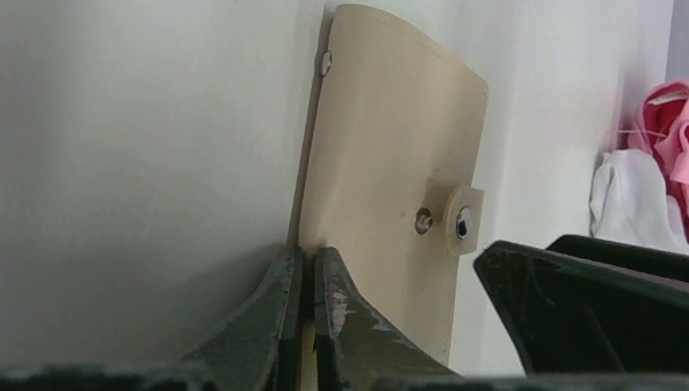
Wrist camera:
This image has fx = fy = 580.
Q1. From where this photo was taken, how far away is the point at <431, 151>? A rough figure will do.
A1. Roughly 18 cm.

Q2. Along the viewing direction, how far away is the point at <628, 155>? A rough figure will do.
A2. Roughly 42 cm.

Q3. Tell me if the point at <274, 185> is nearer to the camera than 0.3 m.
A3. Yes.

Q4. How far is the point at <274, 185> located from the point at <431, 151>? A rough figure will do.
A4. Roughly 6 cm.

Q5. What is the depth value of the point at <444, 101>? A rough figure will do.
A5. Roughly 18 cm.

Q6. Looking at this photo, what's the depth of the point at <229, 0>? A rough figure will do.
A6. Roughly 13 cm.

